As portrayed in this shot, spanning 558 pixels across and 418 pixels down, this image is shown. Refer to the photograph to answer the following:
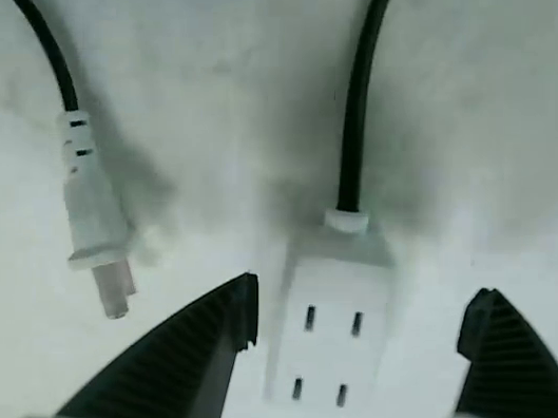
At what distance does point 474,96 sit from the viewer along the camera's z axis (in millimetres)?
133

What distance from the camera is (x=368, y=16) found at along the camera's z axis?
4.73 inches

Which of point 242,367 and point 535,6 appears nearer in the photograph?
point 535,6

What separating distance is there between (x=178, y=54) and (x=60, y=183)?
0.06 meters

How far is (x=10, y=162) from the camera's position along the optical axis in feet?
0.47

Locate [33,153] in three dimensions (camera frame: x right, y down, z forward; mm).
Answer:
(-73, -16, 142)

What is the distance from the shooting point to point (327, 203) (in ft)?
0.48

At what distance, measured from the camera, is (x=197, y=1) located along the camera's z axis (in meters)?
0.12

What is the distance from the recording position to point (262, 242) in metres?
0.15

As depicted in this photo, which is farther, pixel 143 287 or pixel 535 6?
pixel 143 287

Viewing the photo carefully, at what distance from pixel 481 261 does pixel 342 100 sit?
72 millimetres

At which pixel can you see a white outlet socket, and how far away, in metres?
(331,325), 0.131 metres

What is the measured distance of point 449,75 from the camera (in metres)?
0.13

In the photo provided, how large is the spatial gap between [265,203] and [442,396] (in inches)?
4.27

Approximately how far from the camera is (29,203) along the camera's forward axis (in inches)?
5.88

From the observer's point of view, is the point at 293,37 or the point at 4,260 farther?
the point at 4,260

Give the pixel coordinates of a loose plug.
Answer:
(94, 224)

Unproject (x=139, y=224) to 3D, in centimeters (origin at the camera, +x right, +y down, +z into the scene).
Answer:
(-4.4, 0.5, 15.1)

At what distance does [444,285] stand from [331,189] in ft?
0.18
